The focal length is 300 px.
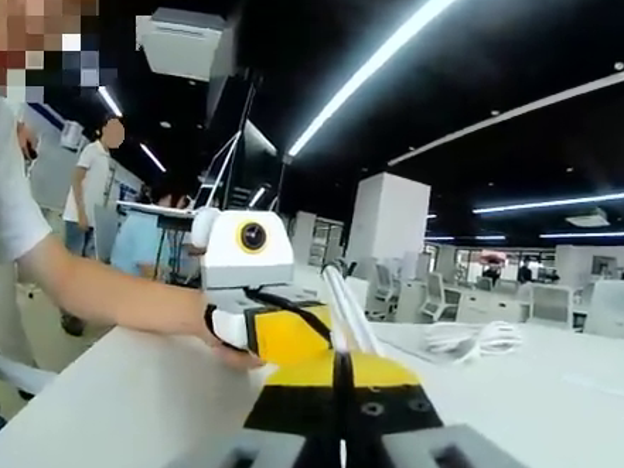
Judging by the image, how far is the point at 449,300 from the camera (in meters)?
3.111

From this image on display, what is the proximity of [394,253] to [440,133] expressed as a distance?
7.060 ft

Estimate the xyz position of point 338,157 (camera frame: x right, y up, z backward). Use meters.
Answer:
(0.466, 1.365, -5.196)

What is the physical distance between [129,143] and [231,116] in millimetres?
6202

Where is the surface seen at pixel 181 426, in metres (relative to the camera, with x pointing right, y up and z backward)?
(-0.095, -0.134, -0.163)

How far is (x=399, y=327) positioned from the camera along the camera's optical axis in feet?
2.086

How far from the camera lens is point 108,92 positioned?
3.555 metres

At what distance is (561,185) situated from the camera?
3576 millimetres

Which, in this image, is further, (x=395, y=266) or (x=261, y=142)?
(x=395, y=266)

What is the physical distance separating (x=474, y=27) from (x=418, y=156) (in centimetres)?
269.8

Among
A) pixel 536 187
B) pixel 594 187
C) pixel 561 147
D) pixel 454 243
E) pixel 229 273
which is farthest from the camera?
pixel 454 243

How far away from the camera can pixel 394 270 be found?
173.51 inches

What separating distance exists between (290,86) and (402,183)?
8.842 ft

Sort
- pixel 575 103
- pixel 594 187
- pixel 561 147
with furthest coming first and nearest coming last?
1. pixel 594 187
2. pixel 561 147
3. pixel 575 103

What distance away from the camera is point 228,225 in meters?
0.249

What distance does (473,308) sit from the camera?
2569mm

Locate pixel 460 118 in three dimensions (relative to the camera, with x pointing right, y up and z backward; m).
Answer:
(1.787, 1.427, -3.121)

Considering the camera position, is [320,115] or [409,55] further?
[320,115]

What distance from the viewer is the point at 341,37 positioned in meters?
2.358

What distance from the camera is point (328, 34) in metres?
2.349

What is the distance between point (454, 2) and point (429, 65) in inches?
44.63

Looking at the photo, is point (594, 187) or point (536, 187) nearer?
point (594, 187)

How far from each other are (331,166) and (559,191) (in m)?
4.275
